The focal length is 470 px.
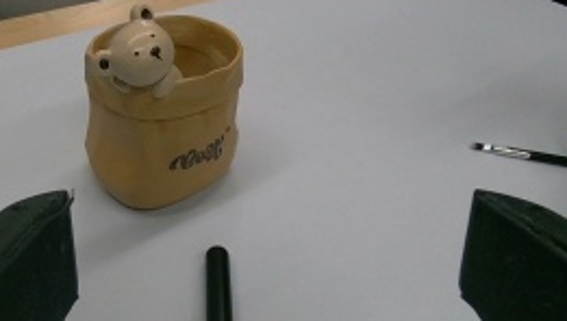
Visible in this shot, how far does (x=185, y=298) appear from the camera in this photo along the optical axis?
0.213 m

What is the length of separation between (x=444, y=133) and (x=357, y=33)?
0.499ft

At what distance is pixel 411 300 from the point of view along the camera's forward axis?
234 mm

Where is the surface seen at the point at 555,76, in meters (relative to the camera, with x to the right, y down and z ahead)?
(0.229, -0.070, 0.439)

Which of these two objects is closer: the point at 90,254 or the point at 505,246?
the point at 505,246

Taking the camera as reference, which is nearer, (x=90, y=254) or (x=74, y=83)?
(x=90, y=254)

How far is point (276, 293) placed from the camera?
0.224m

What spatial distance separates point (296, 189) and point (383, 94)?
0.448 ft

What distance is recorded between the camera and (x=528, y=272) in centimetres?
8.2

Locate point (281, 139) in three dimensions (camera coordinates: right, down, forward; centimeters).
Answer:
(-0.2, -1.3, 31.6)

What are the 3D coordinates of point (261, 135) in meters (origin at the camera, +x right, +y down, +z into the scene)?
(-0.015, -0.016, 0.315)

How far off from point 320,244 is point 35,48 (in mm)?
275

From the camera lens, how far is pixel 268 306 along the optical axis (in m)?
0.218

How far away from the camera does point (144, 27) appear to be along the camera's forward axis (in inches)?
7.50

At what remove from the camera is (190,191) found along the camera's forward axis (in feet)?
0.822

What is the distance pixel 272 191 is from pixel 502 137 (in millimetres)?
181

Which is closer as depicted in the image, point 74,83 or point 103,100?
point 103,100

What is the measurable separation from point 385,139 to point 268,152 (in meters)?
0.084

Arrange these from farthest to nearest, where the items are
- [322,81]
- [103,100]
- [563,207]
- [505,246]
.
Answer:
[322,81] → [563,207] → [103,100] → [505,246]

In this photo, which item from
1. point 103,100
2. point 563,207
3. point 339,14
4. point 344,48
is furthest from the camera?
point 339,14

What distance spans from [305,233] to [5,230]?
19.4 cm

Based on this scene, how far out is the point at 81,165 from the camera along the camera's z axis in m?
0.267

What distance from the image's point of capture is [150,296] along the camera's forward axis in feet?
0.690
